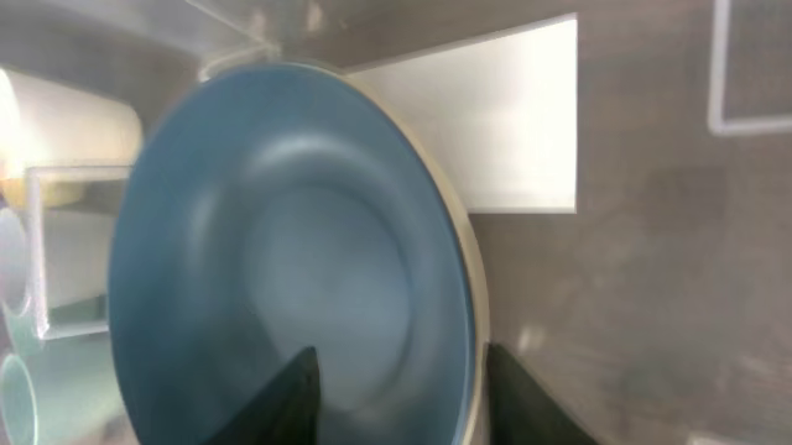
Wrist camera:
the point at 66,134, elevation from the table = 5 centimetres
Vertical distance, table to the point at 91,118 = 3 centimetres
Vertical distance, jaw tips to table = 9 centimetres
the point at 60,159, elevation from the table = 5 centimetres
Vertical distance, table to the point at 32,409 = 8 centimetres
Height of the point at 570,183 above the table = 0 centimetres
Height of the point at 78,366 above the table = 5 centimetres
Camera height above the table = 17 centimetres
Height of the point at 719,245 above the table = 0 centimetres
